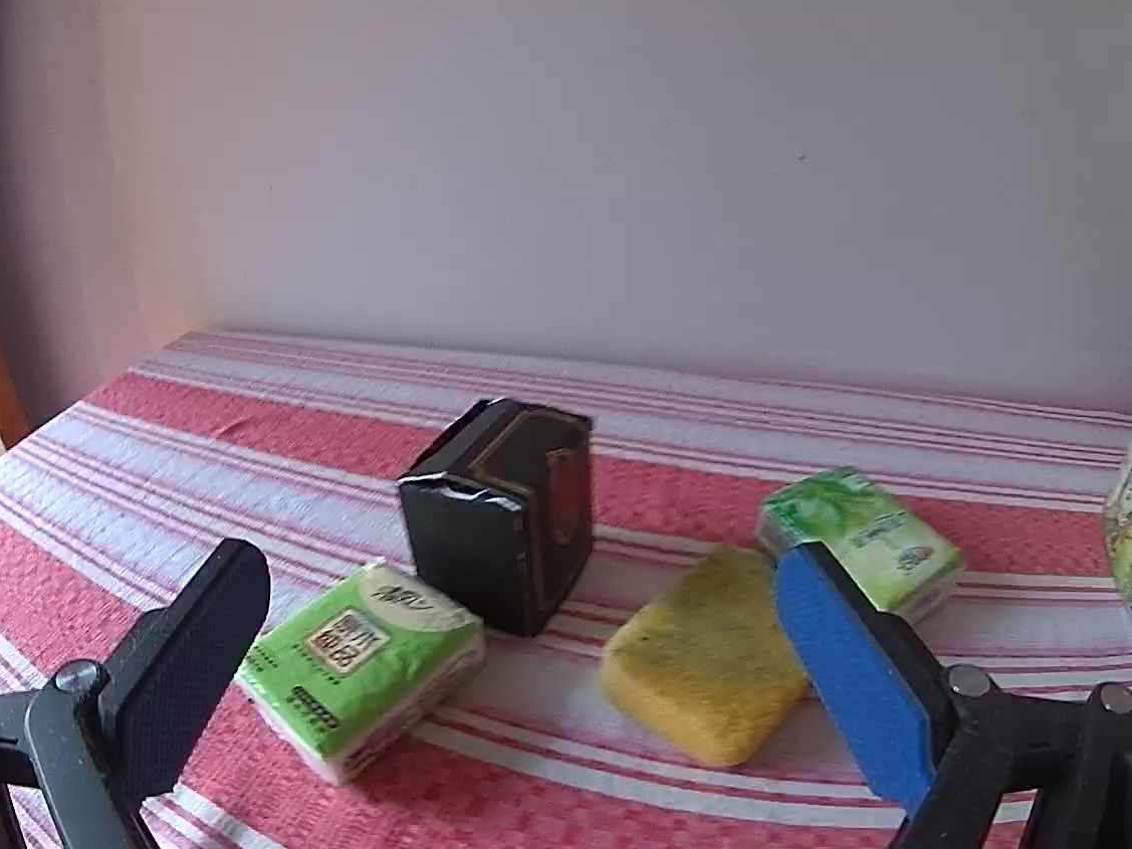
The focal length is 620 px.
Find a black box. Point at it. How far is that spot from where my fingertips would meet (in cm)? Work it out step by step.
Where the fingertips would meet: at (515, 527), depth ≈ 13.1 cm
Black box: at (504, 520), depth ≈ 18.1 cm
Ahead = object depth - fingertip depth = 18.1 - 13.1 = 5.0 cm
Right of the fingertips ≈ -0.3 cm
Down from the fingertips ≈ 1.1 cm
Distance = sqrt(ahead^2 + right^2 + down^2) = sqrt(5.0^2 + (-0.3)^2 + 1.1^2) = 5.1 cm
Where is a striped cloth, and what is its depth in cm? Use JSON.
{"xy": [514, 832], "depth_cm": 13.6}
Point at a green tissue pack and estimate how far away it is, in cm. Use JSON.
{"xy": [364, 666], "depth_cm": 16.2}
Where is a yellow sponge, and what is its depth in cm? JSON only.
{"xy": [700, 656], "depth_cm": 16.2}
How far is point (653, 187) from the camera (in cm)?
35.1
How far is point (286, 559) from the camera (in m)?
0.243
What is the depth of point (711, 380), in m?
0.371
